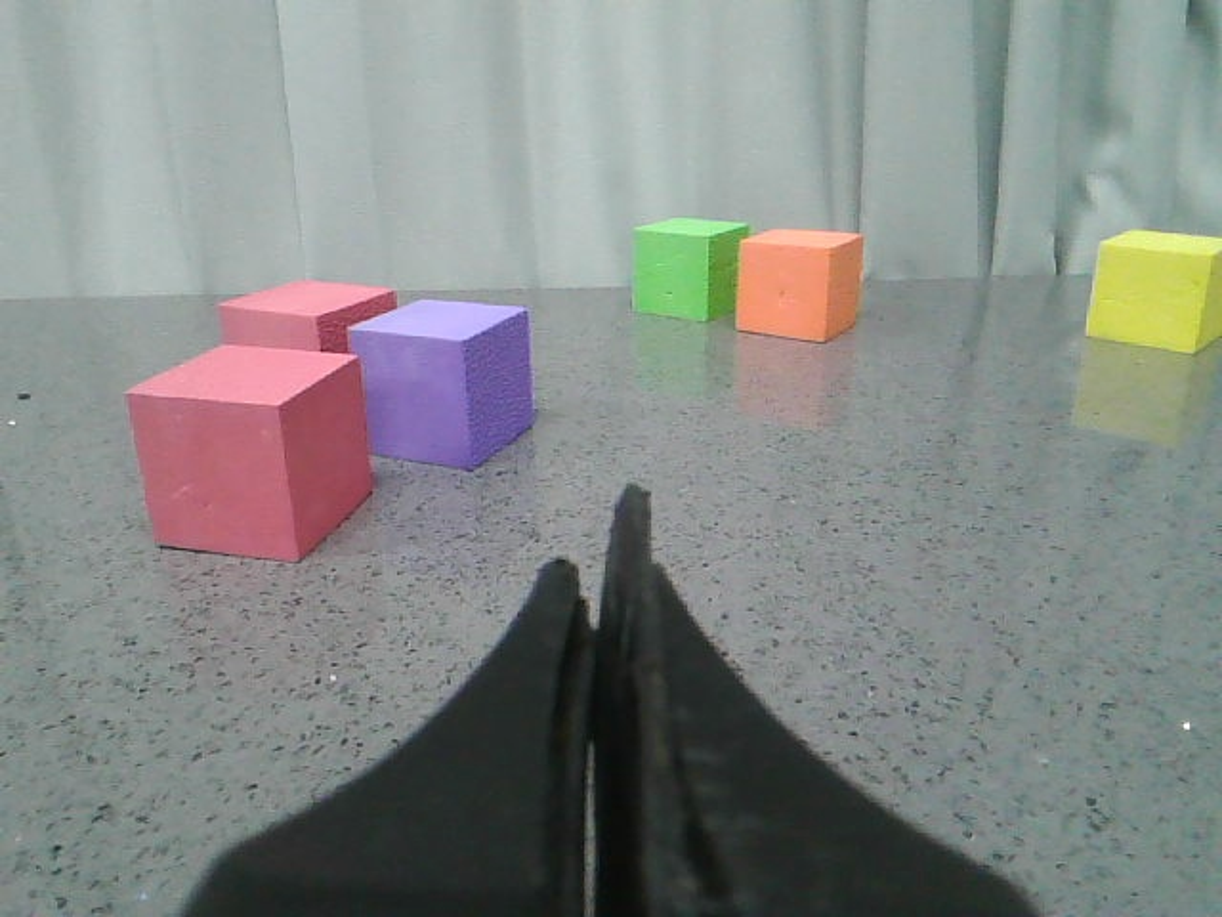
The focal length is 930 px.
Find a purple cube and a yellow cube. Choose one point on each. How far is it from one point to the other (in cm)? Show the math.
Purple cube: pixel (443, 363), depth ≈ 39.9 cm
Yellow cube: pixel (1156, 297), depth ≈ 55.9 cm
Gap in the image plane ≈ 39.7 cm
Depth gap = 55.9 − 39.9 = 16.0 cm
Straight-line distance = √(gap in the image plane² + depth gap²) = √(39.7² + 16.0²) = 42.8 cm
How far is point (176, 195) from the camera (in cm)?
73.4
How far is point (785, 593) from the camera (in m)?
0.313
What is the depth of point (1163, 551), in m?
0.336
